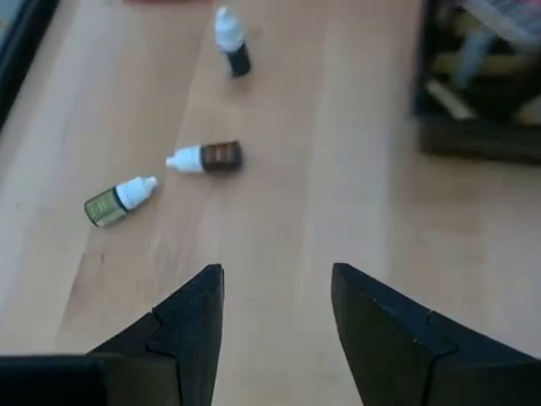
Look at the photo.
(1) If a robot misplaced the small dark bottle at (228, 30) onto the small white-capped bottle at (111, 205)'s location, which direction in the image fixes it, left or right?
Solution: Right.
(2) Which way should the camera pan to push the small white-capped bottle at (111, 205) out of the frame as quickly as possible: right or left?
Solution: Right.
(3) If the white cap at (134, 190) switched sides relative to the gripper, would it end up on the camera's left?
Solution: No.
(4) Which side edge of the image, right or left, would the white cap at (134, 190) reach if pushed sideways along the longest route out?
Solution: Right.
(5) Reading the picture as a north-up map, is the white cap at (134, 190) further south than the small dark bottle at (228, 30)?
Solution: Yes.
